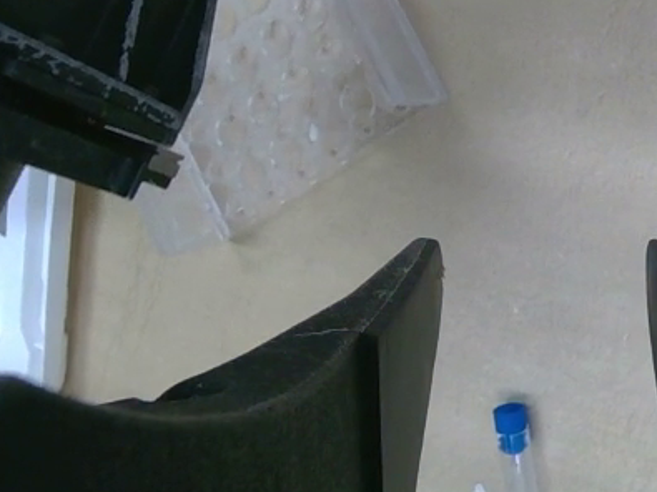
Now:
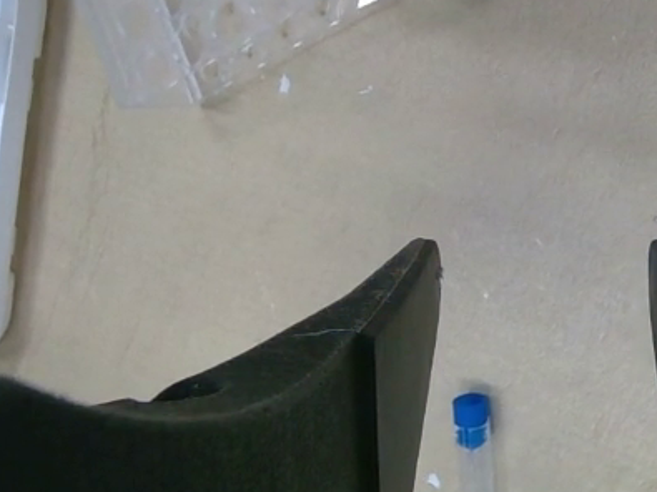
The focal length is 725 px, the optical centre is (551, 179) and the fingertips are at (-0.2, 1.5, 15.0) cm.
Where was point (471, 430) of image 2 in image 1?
[512, 437]
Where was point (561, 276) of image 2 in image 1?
[584, 285]
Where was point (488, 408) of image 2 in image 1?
[526, 415]
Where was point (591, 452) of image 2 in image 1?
[625, 448]
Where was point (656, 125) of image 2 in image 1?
out of view
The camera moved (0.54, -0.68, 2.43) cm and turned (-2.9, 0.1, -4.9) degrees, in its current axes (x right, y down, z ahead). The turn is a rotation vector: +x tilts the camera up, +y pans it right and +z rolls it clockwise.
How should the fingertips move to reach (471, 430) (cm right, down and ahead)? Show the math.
In image 1: (512, 437)
Lens distortion: small
Corrected for the turn = (512, 437) rotated by (2.9, -0.1, 4.9) degrees = (491, 392)
Shift in y = 392 - 430 = -38 px
Pixels from centre = 392 - 179 = 213 px
Depth = (focal length · move down - pixels from centre · move ahead) / shift = (725 · (-0.68) - 213 · 2.43) / (-38) = (-493 - 517.59) / (-38) = -1010.59 / (-38) = 26.6 cm
Right of the camera = (x - centre x) · depth / focal length = (471 - 551) · 26.6 / 725 = -2.9 cm
Down from the camera = (y - centre y) · depth / focal length = (430 - 179) · 26.6 / 725 = 9.2 cm
From the fingertips = (right, down, depth) - fingertips = (-2.9, 9.2, 26.6) - (-0.2, 1.5, 15.0) = (-2.7, 7.7, 11.6) cm
Would closing now pinch that exact spot? no
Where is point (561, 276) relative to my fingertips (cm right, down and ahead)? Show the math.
In image 1: (584, 285)
Lens distortion: small
Corrected for the turn = (584, 285) rotated by (2.9, -0.1, 4.9) degrees = (575, 250)
Shift in y = 250 - 276 = -26 px
Pixels from centre = 250 - 179 = 71 px
Depth = (focal length · move down - pixels from centre · move ahead) / shift = (725 · (-0.68) - 71 · 2.43) / (-26) = (-493 - 172.53) / (-26) = -665.53 / (-26) = 25.6 cm
Right of the camera = (x - centre x) · depth / focal length = (561 - 551) · 25.6 / 725 = 0.4 cm
Down from the camera = (y - centre y) · depth / focal length = (276 - 179) · 25.6 / 725 = 3.4 cm
From the fingertips = (right, down, depth) - fingertips = (0.4, 3.4, 25.6) - (-0.2, 1.5, 15.0) = (0.6, 1.9, 10.6) cm
Would closing now pinch that exact spot? no
